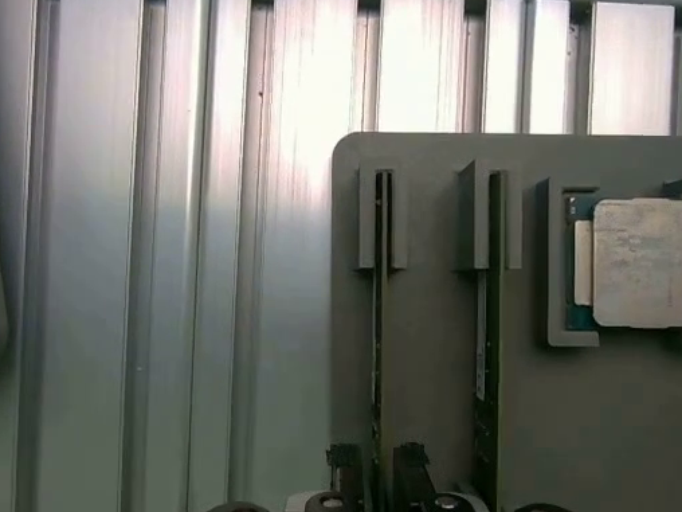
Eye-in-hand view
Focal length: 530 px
### How far is the grey holder at 436,207 from me, looking through this camera (centimeters)?
Approx. 19.0 centimetres

### Estimate how far the surface at 635,299 lies from the square silver processor at 643,264 in the physical scene. In centimeters, please.
Approx. 1.2 centimetres

### Is the separation between the square silver processor at 643,264 and the camera under 37 centimetres?
Yep

